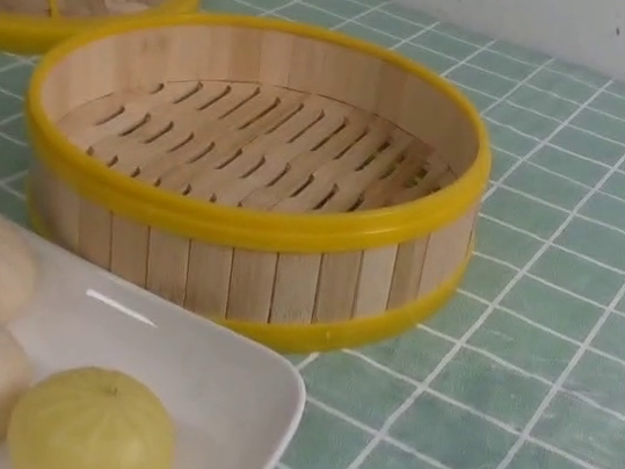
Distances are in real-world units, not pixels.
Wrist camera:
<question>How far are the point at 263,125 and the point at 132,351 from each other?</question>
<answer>That's roughly 196 mm.</answer>
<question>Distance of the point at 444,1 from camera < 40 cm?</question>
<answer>No</answer>
